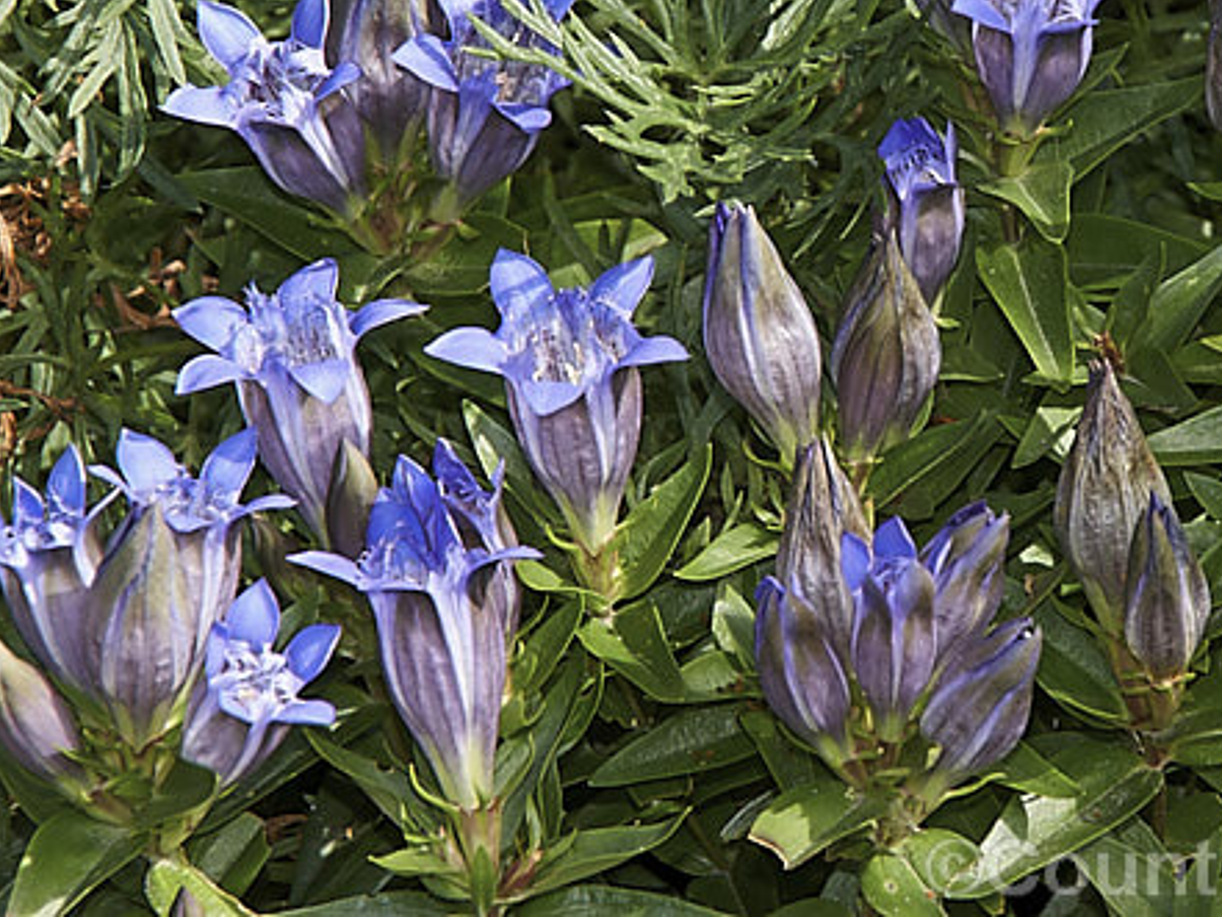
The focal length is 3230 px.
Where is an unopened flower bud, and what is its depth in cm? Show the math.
Location: (1107, 494)
Endpoints: (1101, 624), (1109, 367)
Apparent size = √((1109 − 1101)² + (624 − 367)²) = 257 px
Actual size ≈ 2.9 cm
Distance = focal length × actual size ÷ apparent size = 3230 × 2.9 ÷ 257 = 36.4 cm
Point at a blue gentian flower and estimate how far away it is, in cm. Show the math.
Location: (439, 619)
Endpoints: (405, 458), (472, 810)
Apparent size = √((472 − 405)² + (810 − 458)²) = 358 px
Actual size ≈ 4.0 cm
Distance = focal length × actual size ÷ apparent size = 3230 × 4.0 ÷ 358 = 36.1 cm
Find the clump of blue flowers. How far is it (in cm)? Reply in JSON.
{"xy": [389, 65], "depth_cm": 39.3}
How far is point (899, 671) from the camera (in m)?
0.354
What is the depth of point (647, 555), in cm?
38.4
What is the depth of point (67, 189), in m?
0.448
